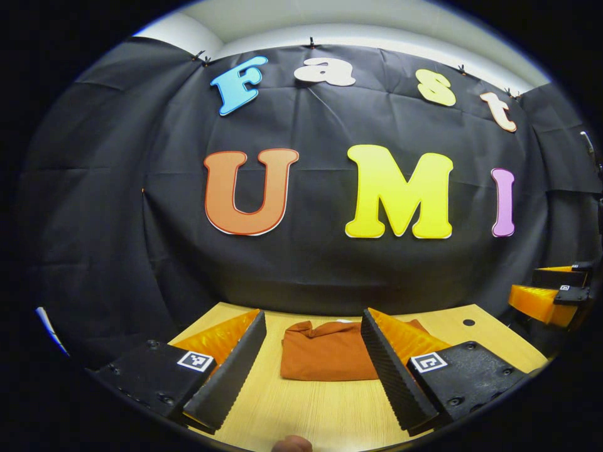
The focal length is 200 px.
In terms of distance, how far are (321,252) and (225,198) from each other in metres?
0.349

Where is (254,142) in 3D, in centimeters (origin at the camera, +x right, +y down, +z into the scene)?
(-15.8, -30.4, 58.7)

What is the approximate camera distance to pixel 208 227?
60.7 centimetres

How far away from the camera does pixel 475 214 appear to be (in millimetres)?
490

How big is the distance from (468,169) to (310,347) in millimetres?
803

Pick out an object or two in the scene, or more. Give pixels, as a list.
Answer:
- pale wooden table [308,408]

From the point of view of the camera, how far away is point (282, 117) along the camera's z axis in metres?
0.569

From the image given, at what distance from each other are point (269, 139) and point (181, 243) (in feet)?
1.638

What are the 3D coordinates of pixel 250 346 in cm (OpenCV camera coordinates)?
(-3.3, 8.3, 10.0)

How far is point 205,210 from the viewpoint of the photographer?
1.990 ft

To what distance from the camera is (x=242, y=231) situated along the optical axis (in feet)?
1.923

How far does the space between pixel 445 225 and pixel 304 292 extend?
50.6cm

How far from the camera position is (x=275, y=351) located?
1.430 ft

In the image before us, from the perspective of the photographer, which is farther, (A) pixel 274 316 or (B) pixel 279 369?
(A) pixel 274 316

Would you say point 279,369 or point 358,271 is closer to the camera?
point 279,369

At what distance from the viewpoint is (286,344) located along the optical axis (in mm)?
444

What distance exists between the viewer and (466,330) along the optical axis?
0.403 metres
